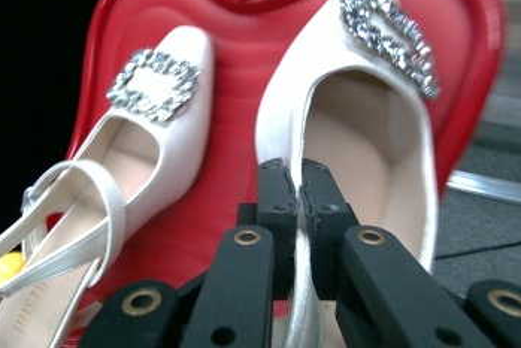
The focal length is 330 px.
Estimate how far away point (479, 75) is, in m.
0.160
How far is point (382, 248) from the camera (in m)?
0.069
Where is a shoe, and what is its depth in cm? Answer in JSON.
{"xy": [130, 171], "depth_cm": 22.0}
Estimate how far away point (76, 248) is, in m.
0.166
